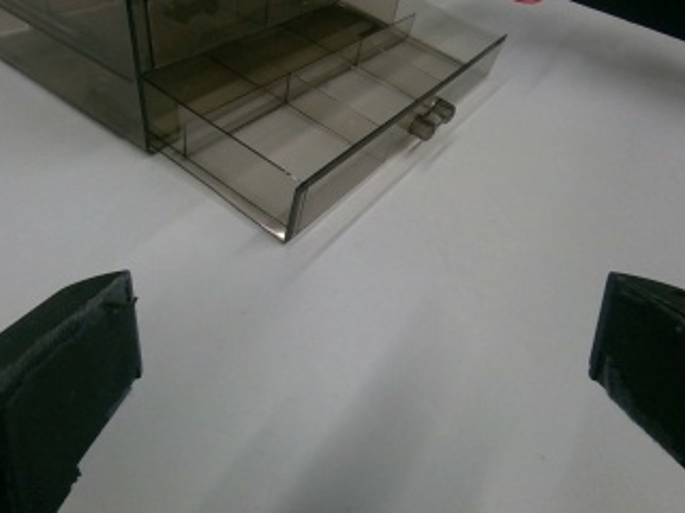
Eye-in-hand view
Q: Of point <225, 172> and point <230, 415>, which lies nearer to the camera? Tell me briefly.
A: Point <230, 415> is closer to the camera.
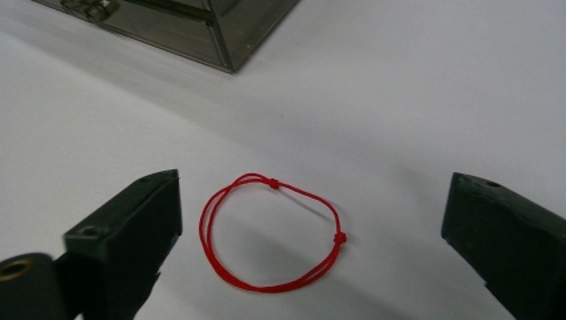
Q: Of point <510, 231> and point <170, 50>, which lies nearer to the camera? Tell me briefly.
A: Point <510, 231> is closer to the camera.
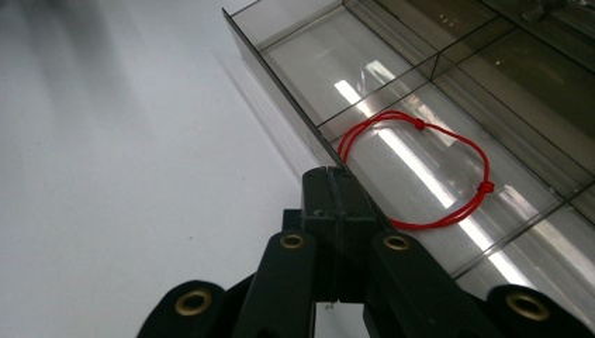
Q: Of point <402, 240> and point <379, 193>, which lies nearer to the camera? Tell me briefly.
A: Point <402, 240> is closer to the camera.
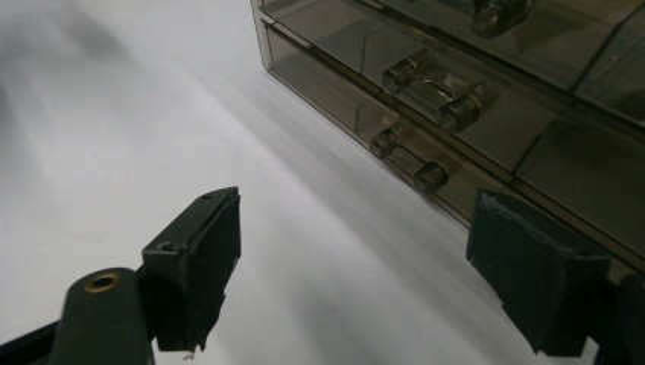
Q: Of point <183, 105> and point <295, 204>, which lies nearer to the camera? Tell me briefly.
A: Point <295, 204> is closer to the camera.
